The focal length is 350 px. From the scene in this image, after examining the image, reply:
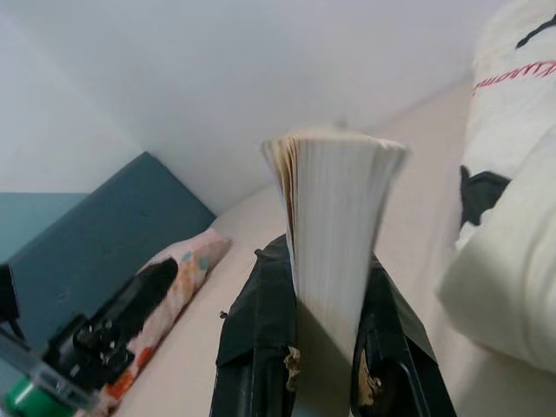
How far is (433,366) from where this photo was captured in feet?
0.203

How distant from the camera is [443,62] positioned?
2.665 feet

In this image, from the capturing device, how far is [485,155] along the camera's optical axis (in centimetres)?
43.2

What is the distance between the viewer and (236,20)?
950 millimetres

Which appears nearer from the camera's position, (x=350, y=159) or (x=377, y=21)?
(x=350, y=159)

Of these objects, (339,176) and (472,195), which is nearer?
(339,176)

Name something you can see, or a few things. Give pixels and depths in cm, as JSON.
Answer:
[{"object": "paperback book", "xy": [334, 226], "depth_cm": 6.7}]

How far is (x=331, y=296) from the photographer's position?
0.223 feet

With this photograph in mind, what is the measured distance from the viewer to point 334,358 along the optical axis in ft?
0.224

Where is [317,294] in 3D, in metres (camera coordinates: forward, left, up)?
(0.069, -0.008, -0.018)

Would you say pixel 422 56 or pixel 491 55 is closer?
pixel 491 55

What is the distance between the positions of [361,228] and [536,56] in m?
0.639

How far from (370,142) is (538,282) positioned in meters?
0.234

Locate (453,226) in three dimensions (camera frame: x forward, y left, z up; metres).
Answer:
(0.467, -0.235, -0.030)

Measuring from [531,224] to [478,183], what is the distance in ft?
0.560

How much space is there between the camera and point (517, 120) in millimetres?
439

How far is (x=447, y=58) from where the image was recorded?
0.805 m

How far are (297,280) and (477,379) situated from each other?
0.310 meters
